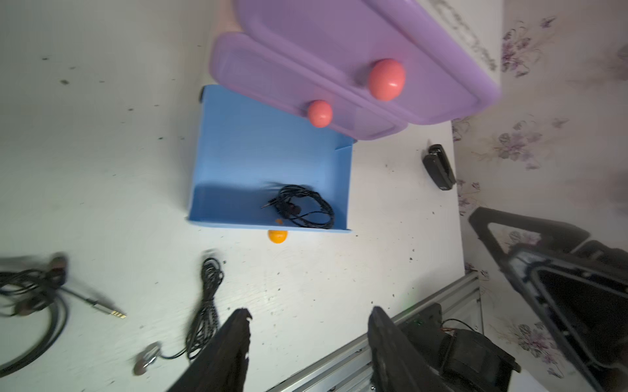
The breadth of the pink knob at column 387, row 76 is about 2.3 cm.
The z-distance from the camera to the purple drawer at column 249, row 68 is 16.8 cm.
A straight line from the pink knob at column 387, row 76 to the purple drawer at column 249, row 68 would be 10.1 cm long.
